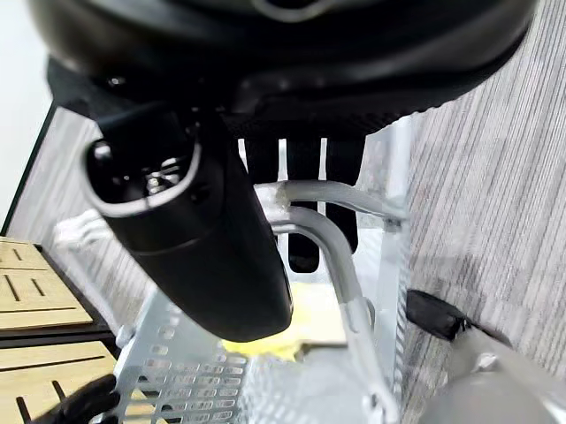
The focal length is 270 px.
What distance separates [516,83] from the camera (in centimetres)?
56.6

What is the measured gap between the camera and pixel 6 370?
76.3 cm

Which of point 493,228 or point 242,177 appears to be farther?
point 493,228

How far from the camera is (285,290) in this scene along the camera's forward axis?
0.279 feet

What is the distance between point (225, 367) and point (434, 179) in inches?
22.62

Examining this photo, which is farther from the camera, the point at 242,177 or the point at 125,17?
the point at 242,177

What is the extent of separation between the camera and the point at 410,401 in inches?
21.77

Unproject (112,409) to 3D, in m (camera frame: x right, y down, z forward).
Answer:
(-0.154, 0.172, 0.240)

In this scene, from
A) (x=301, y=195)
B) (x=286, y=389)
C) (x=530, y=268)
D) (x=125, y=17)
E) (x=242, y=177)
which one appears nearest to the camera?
(x=125, y=17)

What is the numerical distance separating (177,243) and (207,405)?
1.145ft

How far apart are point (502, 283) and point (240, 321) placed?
0.624 meters

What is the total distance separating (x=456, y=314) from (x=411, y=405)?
212 mm

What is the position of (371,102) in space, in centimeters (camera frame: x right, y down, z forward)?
(2.1, -2.8, 6.4)

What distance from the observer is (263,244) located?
0.072 metres

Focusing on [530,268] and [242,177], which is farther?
[530,268]

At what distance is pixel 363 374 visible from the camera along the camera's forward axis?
139mm

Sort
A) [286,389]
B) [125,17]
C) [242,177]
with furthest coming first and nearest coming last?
[286,389]
[242,177]
[125,17]

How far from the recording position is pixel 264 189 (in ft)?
0.339

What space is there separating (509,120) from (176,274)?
0.740m

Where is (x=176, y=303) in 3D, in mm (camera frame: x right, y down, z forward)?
(-30, 23, 74)

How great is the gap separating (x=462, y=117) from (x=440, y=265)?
0.342 m

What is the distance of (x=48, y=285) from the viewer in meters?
1.395

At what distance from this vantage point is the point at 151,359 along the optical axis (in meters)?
0.269
